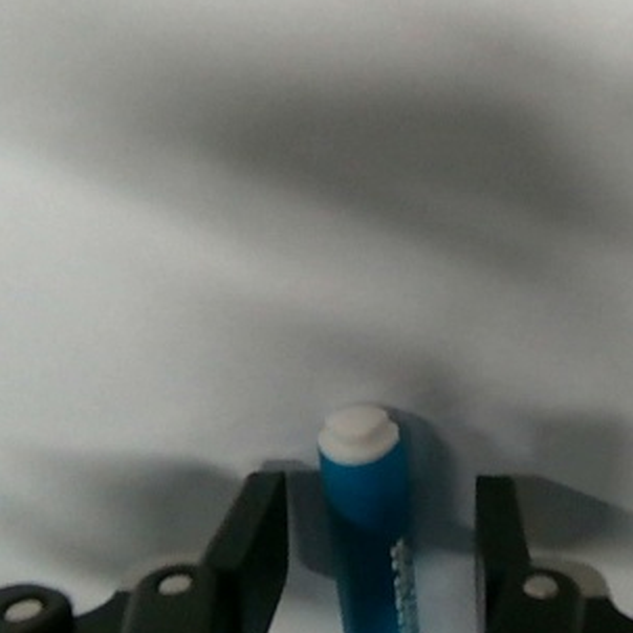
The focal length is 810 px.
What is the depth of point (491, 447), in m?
0.161
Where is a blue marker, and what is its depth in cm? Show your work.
Location: (372, 564)
Endpoints: (334, 571), (411, 565)
Apparent size = sqrt((411 - 334)^2 + (571 - 565)^2) = 77 px
True size ≈ 1.5 cm
Depth = focal length * true size / apparent size = 810 * 1.5 / 77 = 15.8 cm
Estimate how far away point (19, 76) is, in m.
0.144
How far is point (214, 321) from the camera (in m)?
0.155
